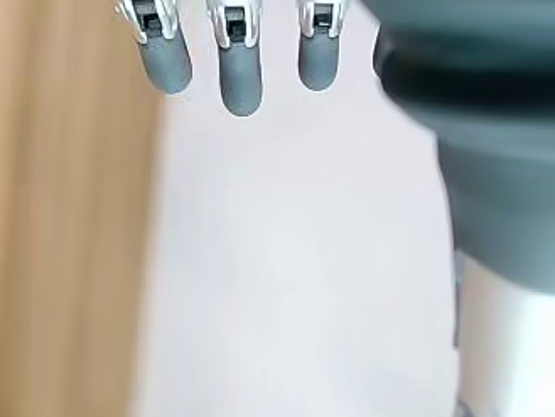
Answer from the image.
### How far away does point (488, 407) sit from the point where this was shot? Tell me briefly.
The photo places point (488, 407) at a depth of 3.3 inches.

### Which one is deeper in the image, point (476, 404) or point (510, 9)? Use a full sentence.
Between point (510, 9) and point (476, 404), the object deeper in the scene is point (476, 404).

### Distance of point (547, 330) from the lens? Tell me briefly.
In camera coordinates, point (547, 330) has a depth of 2.8 inches.

### Checking: how far is point (533, 314) from my camera right now? Use a full sentence.
Relative to the camera, point (533, 314) sits at a depth of 2.8 inches.

### Looking at this photo, what's the depth of point (530, 373)? Use a full sentence.
Seen from the camera, point (530, 373) lies at a depth of 3.0 inches.

### What's the camera's distance to point (476, 360)? Tell me briefly.
The camera's distance to point (476, 360) comes out to 3.2 inches.

